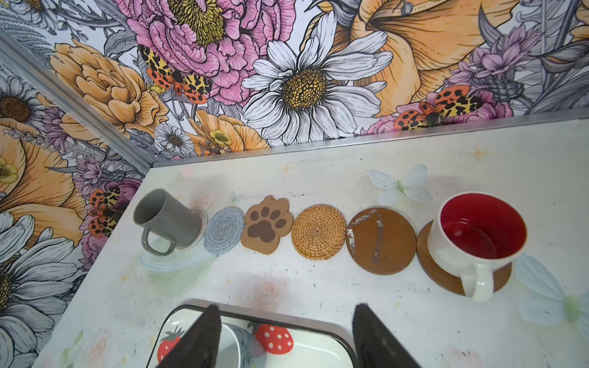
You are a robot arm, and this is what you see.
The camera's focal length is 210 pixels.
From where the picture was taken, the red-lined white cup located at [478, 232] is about 31.3 centimeters away.
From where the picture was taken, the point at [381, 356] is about 6.5 centimeters away.
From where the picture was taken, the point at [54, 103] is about 55.6 centimeters away.
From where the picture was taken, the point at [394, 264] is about 33.6 centimeters away.
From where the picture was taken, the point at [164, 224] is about 41.6 centimeters away.
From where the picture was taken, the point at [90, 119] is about 61.5 centimeters away.
